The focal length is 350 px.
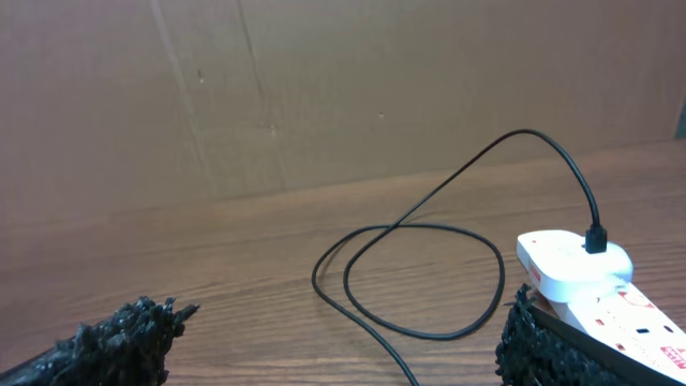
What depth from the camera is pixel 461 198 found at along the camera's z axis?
51.6 cm

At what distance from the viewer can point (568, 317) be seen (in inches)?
11.15

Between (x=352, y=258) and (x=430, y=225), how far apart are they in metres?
0.117

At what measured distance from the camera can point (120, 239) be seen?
0.605 meters

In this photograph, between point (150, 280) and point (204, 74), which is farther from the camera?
point (204, 74)

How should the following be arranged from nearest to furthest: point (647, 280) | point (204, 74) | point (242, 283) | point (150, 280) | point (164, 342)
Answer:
point (164, 342) → point (647, 280) → point (242, 283) → point (150, 280) → point (204, 74)

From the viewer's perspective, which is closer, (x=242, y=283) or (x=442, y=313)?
(x=442, y=313)

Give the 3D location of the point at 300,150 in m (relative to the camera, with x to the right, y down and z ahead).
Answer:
(-0.071, -0.074, 0.633)

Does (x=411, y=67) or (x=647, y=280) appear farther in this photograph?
(x=411, y=67)

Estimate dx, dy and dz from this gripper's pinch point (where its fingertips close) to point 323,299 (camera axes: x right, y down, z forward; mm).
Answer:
(-18, 82, 281)

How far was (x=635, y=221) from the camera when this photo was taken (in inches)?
15.78

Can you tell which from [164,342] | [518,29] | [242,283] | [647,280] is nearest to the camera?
[164,342]

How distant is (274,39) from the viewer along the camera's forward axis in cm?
55.9

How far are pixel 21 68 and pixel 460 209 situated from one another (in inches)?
30.71

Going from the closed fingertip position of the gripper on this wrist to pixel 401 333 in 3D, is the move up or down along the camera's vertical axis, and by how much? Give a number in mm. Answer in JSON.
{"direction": "down", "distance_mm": 95}

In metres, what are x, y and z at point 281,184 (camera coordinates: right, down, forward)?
(-0.111, -0.012, 0.663)

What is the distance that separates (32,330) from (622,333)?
60.7 cm

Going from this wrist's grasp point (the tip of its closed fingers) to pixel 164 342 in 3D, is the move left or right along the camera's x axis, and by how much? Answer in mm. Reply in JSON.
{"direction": "left", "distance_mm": 46}

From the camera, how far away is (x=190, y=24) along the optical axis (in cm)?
55.9

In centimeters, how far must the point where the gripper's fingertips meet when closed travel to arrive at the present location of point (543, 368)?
5.0

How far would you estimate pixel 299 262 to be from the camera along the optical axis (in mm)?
448

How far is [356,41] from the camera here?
0.551 meters

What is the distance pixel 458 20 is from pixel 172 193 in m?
0.601

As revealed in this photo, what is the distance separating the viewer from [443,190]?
0.551 metres

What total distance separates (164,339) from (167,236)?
1.806 ft

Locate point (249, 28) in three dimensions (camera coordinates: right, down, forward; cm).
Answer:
(-14.6, -26.1, 55.5)

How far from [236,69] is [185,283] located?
0.352 m
